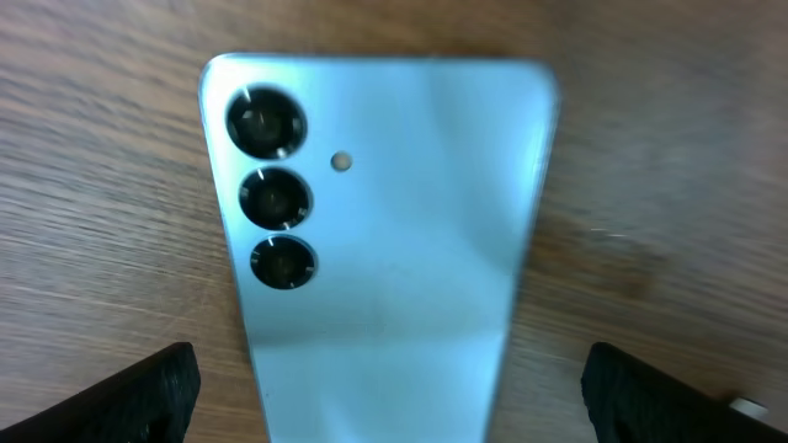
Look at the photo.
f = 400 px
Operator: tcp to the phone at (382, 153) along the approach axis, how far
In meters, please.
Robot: Approx. 0.011 meters
